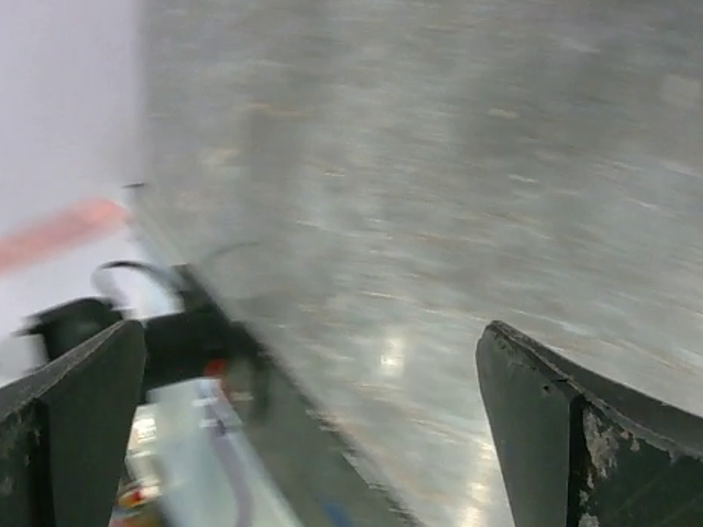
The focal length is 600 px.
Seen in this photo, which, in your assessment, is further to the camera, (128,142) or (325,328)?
(128,142)

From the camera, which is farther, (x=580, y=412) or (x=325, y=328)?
(x=325, y=328)

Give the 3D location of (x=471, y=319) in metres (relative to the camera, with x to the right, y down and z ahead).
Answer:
(0.050, 0.024, 0.255)

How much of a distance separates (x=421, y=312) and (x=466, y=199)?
6.3 cm

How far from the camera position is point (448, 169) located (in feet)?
0.826

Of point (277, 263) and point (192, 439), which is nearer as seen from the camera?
point (277, 263)

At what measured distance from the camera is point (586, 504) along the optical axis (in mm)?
92

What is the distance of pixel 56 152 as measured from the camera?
0.681 metres

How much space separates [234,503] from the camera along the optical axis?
57.4 centimetres

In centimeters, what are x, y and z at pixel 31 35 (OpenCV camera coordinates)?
(-34.4, -24.5, 61.6)

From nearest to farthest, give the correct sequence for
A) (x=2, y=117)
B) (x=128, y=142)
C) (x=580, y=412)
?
(x=580, y=412) → (x=2, y=117) → (x=128, y=142)

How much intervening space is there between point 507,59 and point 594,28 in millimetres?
35

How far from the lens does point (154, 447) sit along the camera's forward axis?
2.820 feet

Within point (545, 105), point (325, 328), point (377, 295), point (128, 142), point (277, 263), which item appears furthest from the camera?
point (128, 142)

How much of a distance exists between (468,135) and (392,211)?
6.2 centimetres

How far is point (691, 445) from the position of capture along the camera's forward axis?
75 millimetres

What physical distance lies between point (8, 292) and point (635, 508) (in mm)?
788

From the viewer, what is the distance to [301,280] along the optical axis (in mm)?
381

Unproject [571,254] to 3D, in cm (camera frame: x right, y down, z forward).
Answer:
(7.6, -0.3, 20.9)

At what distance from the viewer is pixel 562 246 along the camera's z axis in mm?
211

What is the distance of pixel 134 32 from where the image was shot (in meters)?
0.603

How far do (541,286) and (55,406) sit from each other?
174 millimetres

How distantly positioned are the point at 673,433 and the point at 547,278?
0.143 meters
